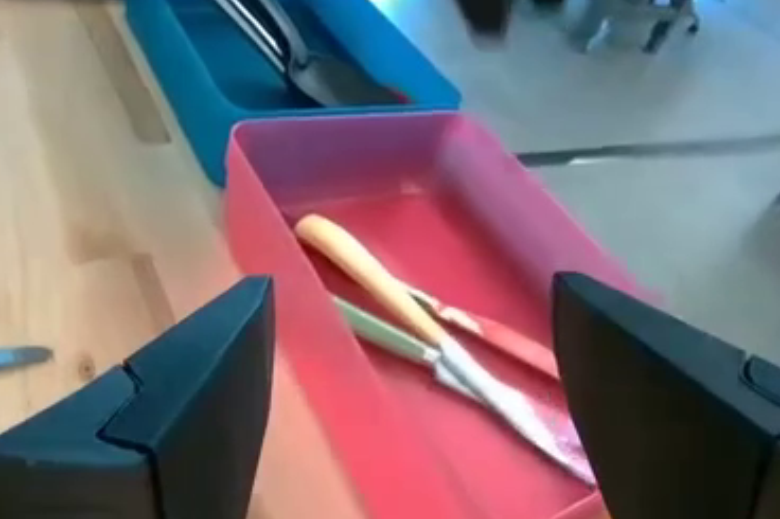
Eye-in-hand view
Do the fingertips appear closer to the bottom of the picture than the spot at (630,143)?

Yes.

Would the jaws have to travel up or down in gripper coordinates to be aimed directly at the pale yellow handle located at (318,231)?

Down.

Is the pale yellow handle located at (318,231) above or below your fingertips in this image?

Above.

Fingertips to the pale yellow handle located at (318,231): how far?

30.5 cm.

